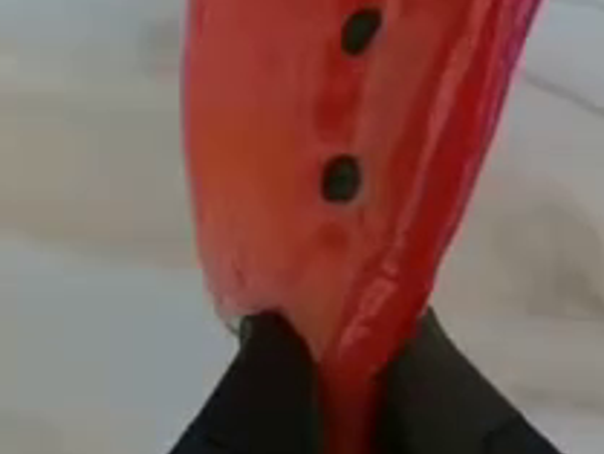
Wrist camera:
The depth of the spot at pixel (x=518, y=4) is 85 mm.
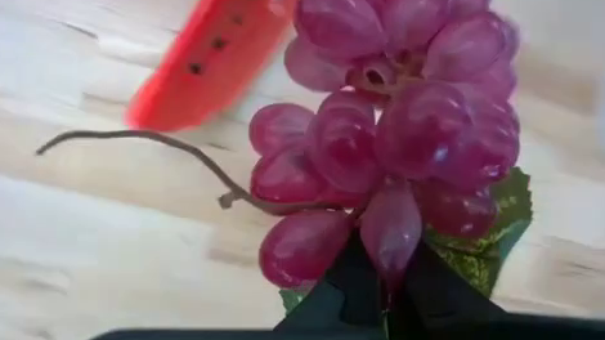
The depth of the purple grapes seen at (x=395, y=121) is 92 mm.
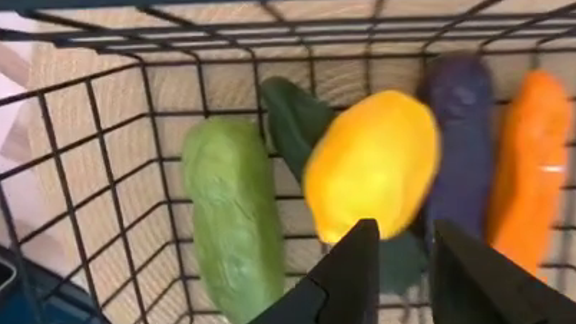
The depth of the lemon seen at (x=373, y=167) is 181 mm.
